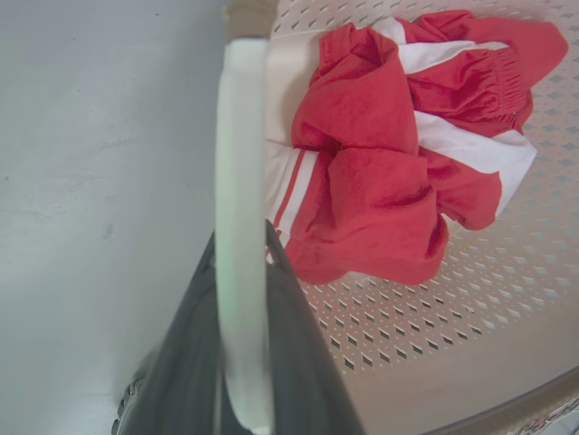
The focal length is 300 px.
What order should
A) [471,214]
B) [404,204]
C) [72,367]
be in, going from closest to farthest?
[404,204], [471,214], [72,367]

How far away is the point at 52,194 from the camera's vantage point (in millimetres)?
251

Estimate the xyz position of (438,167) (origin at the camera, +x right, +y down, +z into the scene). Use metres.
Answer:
(0.107, -0.036, 0.226)

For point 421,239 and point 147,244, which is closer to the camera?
point 421,239

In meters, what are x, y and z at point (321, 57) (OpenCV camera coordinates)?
(0.024, -0.121, 0.223)

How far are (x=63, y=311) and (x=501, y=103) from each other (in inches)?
18.14

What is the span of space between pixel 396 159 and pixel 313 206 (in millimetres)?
60

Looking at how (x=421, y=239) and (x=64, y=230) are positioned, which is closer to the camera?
(x=421, y=239)

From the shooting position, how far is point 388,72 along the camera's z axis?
0.196 m

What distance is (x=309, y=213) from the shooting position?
21.0cm

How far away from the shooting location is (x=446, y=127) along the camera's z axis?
8.69 inches

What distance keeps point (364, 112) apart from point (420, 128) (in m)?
0.051

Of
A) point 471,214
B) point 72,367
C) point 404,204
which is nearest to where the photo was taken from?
point 404,204

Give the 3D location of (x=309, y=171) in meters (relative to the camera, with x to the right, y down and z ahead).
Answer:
(0.014, -0.032, 0.211)

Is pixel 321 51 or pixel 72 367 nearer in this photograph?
pixel 321 51

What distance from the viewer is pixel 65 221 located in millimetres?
267

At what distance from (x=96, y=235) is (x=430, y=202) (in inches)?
11.90

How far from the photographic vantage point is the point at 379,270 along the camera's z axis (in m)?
0.213

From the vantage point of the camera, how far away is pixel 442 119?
0.735 ft

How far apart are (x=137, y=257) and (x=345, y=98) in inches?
10.19

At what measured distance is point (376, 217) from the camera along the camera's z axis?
189 millimetres

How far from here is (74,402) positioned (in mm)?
378

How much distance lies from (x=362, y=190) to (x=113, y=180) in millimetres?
220
